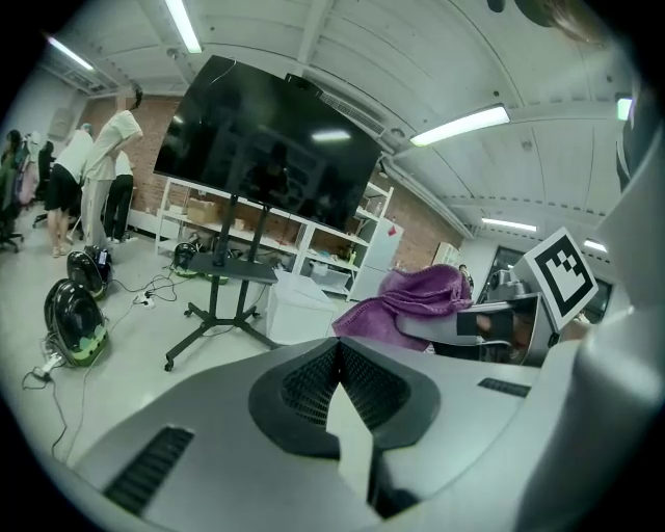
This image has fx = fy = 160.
depth gap pixel (429, 217) vs pixel (315, 320)	2.43m
camera-to-pixel (244, 269) distance	0.84m
camera depth of pixel (296, 231)	2.67m
